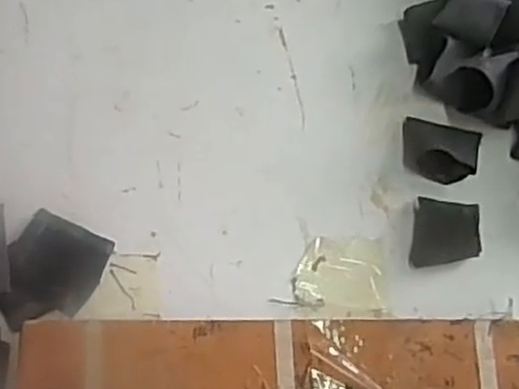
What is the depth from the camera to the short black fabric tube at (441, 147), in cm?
42.1
